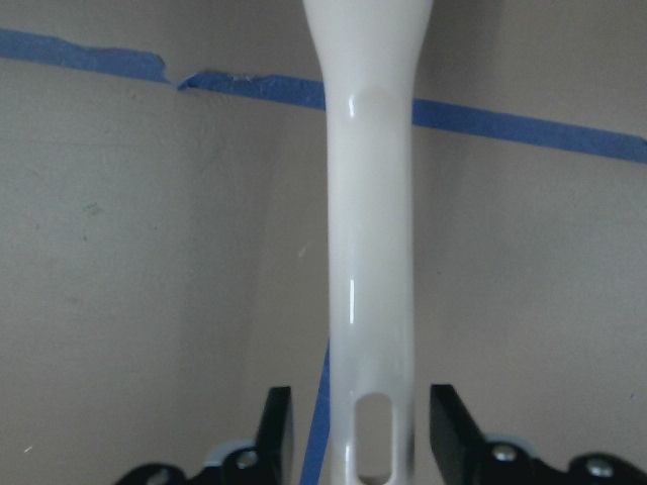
Question: Any idea how far the point at (287,38) is from the point at (28,371) in inches? Leave out the unit.
Answer: 7.5

Question: please estimate depth for the point at (28,371)
(in inches) Leave out the unit.
Answer: 8.7

Question: Quick check: how far is the point at (542,67) from the point at (471,129) in inches? Leave out the unit.
Answer: 1.3

Question: Check whether the distance from the camera to the point at (287,38) is below 14 inches. Write 1 for yes and 0 for no.
Answer: 1

Question: What depth would a depth sensor at the camera report for the point at (5,423) in inches? Leave out the unit.
Answer: 9.1

Question: Could you estimate how far the point at (471,129) is from the camera in inches? Leave out the unit.
Answer: 7.1

Question: Quick one: depth of the point at (542,67) in inches? Leave out the unit.
Answer: 6.8

Question: depth of the point at (125,417)
(in inches) Leave out the unit.
Answer: 9.1

